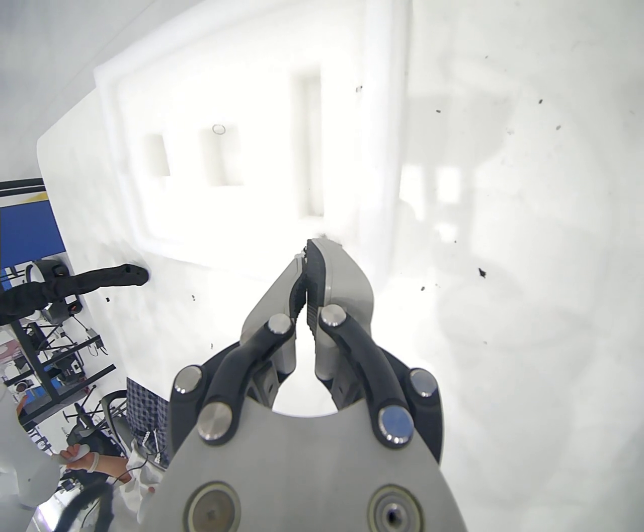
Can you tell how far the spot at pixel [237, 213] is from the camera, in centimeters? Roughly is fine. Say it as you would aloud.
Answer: Twenty-two centimetres
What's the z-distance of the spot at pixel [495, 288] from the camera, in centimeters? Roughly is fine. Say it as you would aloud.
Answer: Seventeen centimetres
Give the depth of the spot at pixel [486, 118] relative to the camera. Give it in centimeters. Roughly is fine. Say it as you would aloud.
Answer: Fourteen centimetres
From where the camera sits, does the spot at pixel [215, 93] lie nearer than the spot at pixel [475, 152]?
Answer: No
